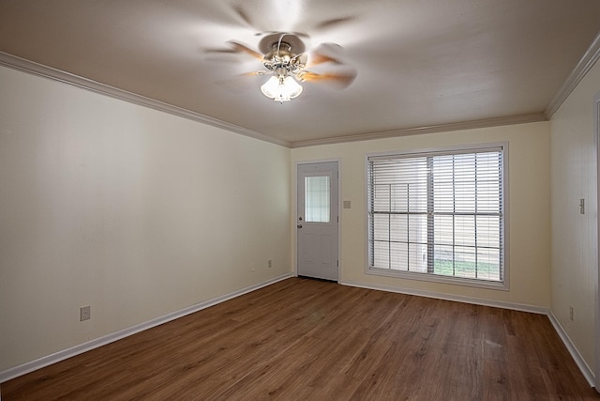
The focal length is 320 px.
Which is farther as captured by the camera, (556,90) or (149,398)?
(556,90)

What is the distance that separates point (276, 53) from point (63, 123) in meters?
1.96

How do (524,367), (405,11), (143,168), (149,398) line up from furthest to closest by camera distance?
(143,168) → (524,367) → (149,398) → (405,11)

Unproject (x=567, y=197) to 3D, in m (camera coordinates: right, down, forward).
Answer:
(2.57, -0.03, 3.08)

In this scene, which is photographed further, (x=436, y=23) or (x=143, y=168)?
(x=143, y=168)

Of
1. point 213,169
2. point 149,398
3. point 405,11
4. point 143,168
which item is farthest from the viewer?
point 213,169

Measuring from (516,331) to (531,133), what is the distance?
2.35 meters

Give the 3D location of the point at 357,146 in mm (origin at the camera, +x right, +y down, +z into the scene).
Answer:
(936, -883, 5199)

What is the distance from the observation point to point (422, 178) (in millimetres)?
4695

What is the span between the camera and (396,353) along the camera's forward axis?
9.53 ft

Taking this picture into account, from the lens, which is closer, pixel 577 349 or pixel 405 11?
pixel 405 11

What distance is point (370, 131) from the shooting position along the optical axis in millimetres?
4852

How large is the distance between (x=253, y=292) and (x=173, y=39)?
3.62 meters

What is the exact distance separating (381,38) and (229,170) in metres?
2.90

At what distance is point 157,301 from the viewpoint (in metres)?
3.53

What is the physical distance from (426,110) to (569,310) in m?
2.44

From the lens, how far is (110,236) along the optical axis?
10.1ft

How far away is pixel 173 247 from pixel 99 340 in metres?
1.12

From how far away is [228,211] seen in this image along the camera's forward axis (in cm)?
447

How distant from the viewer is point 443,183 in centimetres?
453

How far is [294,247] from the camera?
5836 mm

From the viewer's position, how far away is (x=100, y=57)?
2.40 m

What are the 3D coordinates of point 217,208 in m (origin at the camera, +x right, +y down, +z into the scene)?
(-1.10, 0.10, 4.30)
